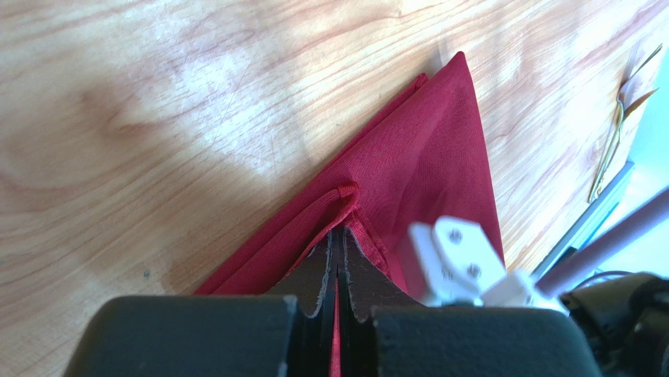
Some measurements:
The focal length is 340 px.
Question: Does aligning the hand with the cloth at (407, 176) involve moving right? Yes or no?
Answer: yes

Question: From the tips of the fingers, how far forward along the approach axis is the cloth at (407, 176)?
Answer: 34 millimeters from the fingertips.

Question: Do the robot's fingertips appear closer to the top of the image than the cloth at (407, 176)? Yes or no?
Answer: No.

